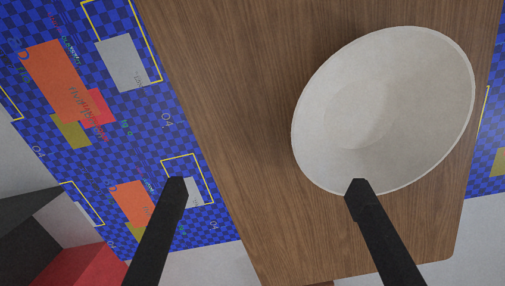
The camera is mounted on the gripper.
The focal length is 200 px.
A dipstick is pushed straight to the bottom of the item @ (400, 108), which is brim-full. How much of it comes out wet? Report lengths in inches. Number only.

1.3

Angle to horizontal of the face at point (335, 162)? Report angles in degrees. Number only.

38

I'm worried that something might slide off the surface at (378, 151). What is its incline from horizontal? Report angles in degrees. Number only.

36

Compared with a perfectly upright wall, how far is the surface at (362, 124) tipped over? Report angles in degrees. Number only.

90

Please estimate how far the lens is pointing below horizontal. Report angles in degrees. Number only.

66

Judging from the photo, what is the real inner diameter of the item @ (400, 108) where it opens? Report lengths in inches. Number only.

5.7

